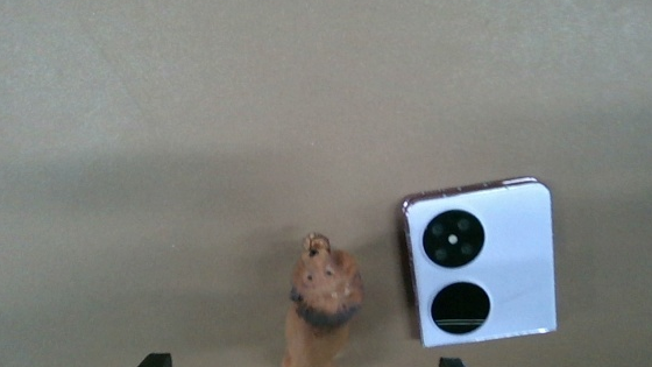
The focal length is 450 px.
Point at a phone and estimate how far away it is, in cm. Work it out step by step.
Position in the image: (479, 240)
Endpoints: (473, 185), (494, 338)
Size in pixels = sqrt((494 - 473)^2 + (338 - 185)^2) = 154 px
Actual size: about 8.4 cm
Depth = focal length * actual size / size in pixels = 450 * 8.4 / 154 = 24.5 cm
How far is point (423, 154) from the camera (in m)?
0.24
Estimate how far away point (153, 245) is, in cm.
25.4
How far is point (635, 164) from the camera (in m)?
0.23
